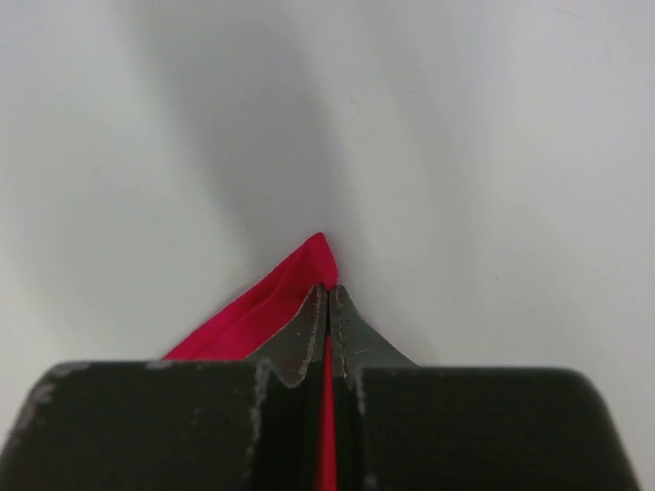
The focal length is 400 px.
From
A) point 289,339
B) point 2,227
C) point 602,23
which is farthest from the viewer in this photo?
point 2,227

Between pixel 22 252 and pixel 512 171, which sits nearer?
pixel 512 171

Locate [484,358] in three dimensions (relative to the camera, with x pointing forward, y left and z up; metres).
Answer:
(0.156, -0.060, -0.044)

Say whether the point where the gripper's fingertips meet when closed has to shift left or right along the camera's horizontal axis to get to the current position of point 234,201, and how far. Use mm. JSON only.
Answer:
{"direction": "left", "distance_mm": 36}

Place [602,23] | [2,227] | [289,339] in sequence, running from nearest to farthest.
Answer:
[289,339], [602,23], [2,227]

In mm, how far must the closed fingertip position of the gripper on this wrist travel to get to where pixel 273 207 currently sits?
38

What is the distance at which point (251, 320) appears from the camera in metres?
0.158

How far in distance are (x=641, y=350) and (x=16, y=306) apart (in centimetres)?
25.8

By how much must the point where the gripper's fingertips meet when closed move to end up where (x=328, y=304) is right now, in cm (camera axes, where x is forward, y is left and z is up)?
(-2.9, 0.0, -0.1)

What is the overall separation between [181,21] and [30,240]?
0.356 ft

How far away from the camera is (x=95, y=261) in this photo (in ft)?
0.536

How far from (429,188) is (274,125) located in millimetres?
62

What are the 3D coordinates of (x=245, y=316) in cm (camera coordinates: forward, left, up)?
(15.9, 3.5, -2.8)

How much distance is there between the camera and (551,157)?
0.470 feet

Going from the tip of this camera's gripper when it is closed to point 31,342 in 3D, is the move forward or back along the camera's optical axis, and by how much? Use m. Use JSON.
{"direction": "forward", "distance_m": 0.023}

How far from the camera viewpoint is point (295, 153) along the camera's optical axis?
14.8 cm

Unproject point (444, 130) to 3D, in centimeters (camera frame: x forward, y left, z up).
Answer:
(14.4, -4.1, 4.2)

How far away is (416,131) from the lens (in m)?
0.144

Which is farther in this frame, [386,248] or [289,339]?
[386,248]

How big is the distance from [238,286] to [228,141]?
56mm

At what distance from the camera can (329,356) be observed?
8.4 centimetres

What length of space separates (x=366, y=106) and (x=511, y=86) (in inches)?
2.02

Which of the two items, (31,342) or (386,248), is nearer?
(386,248)

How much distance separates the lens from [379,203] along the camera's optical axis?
5.85 inches

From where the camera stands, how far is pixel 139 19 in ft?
0.472

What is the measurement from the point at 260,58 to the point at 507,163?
0.097 m

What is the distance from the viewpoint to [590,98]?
5.48 inches
